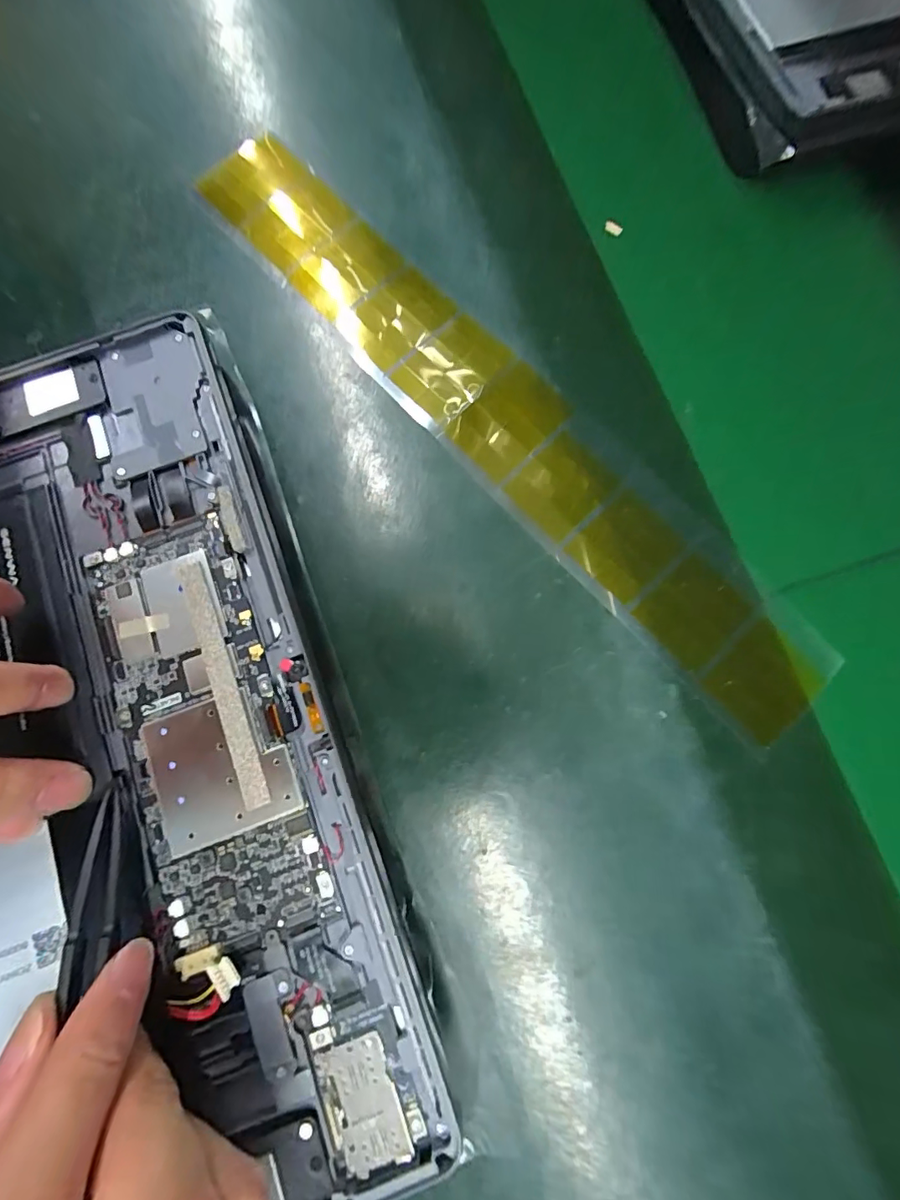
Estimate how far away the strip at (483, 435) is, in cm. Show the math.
Edge pixels: (224, 160), (803, 709)
Real size ≈ 31.1 cm
Size in pixels = sqrt((803 - 224)^2 + (709 - 160)^2) = 798 px
Focal length ≈ 470 px
Distance = focal length * real size / size in pixels = 470 * 31.1 / 798 = 18.3 cm
